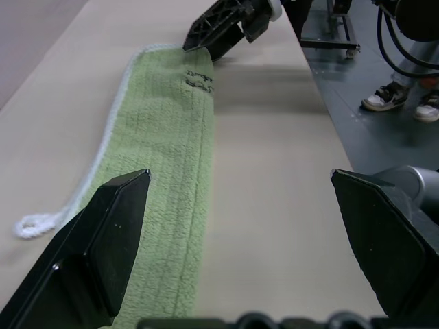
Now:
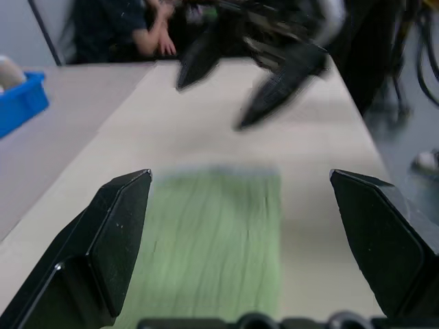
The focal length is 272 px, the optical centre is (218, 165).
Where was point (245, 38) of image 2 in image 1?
out of view
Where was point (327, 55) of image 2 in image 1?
out of view
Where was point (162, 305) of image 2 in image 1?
hidden
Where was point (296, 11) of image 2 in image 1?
out of view
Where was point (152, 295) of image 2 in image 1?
hidden
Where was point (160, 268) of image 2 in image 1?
hidden
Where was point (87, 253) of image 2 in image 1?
on the gripper
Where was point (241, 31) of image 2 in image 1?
out of view
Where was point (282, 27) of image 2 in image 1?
out of view
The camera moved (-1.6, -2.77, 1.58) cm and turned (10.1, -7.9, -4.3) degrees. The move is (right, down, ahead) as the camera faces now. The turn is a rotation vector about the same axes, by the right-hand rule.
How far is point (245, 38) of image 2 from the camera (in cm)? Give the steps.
Match in image 1: out of view, so can't triangulate
Estimated depth: about 20.2 cm
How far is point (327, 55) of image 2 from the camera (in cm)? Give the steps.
Match in image 1: out of view, so can't triangulate
Estimated depth: about 16.8 cm
